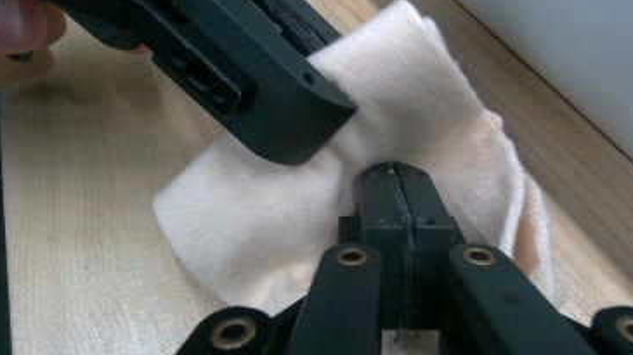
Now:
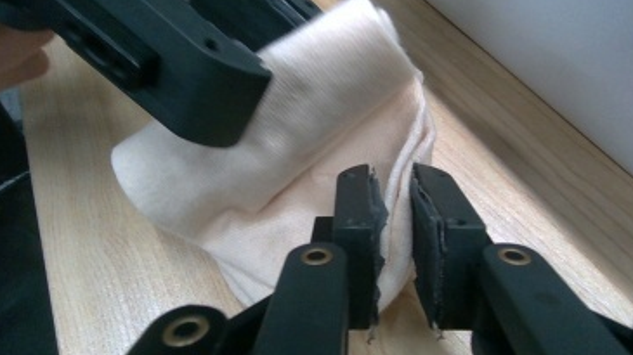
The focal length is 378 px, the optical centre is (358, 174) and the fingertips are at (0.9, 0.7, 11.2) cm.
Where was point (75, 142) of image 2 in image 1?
[60, 141]
